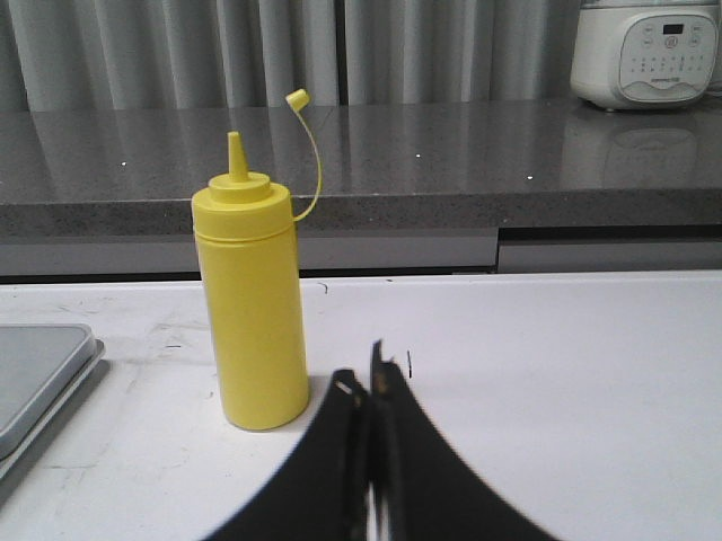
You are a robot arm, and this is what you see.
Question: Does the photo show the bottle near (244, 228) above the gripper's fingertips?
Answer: Yes.

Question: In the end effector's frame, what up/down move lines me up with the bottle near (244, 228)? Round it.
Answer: Move 3 centimetres down.

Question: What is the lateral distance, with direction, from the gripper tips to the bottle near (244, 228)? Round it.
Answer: 7 centimetres to the left or so.

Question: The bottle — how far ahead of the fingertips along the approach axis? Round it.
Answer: Roughly 21 centimetres.

